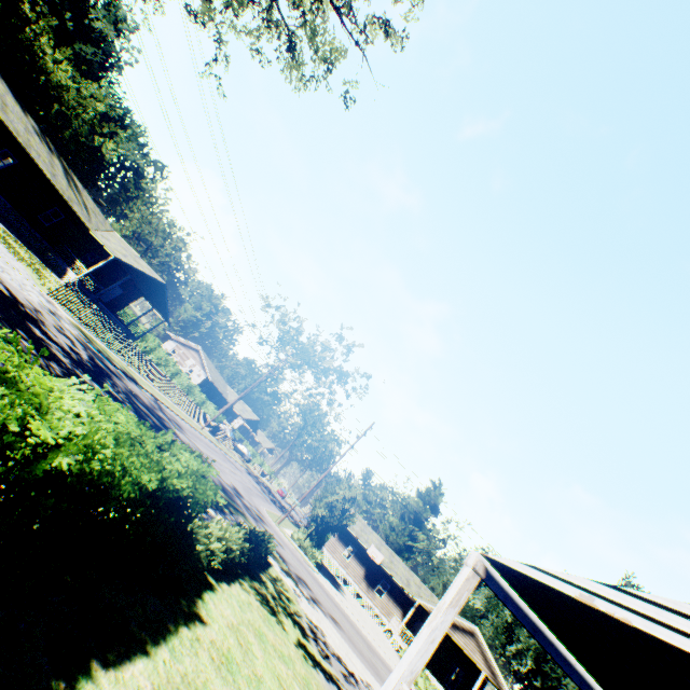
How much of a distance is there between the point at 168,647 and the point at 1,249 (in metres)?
20.9

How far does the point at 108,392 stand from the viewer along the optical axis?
13.5 m

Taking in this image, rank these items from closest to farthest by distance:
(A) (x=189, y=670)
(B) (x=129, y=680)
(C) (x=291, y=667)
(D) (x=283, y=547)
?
(B) (x=129, y=680)
(A) (x=189, y=670)
(C) (x=291, y=667)
(D) (x=283, y=547)

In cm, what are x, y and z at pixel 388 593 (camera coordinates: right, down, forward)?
(480, 2733, 3794)

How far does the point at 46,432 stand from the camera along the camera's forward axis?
2508 millimetres

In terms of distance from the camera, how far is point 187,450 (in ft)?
19.9

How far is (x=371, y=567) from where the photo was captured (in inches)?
1540

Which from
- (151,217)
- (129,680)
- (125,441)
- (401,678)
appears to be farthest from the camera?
(151,217)

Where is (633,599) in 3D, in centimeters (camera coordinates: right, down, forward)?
(347, 307, 415)

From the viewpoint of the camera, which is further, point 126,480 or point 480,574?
point 480,574

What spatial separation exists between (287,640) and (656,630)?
9157 mm

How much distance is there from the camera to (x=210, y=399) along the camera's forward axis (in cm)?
6028

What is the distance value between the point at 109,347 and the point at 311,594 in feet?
62.7

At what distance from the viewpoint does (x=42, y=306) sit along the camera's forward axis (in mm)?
14953

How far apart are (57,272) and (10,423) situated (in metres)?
38.6

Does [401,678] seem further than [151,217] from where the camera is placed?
No

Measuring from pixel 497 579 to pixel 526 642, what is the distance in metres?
64.2

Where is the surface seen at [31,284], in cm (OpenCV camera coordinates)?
(-1535, -299, 1691)

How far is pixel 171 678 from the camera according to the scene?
4617 mm

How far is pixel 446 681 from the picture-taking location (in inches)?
1586

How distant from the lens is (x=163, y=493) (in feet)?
14.6

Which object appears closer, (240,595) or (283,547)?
(240,595)

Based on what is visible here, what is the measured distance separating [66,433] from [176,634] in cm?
457
